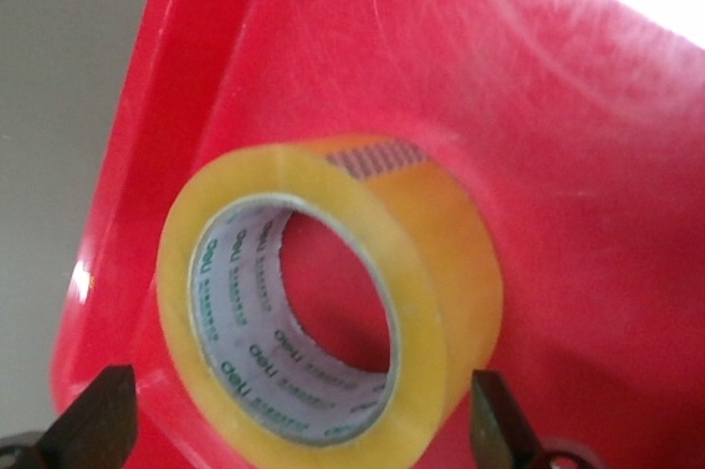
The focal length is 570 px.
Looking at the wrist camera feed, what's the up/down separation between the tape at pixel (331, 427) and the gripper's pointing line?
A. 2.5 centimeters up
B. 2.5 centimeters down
B.
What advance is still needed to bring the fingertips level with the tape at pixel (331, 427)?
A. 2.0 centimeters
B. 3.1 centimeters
A.
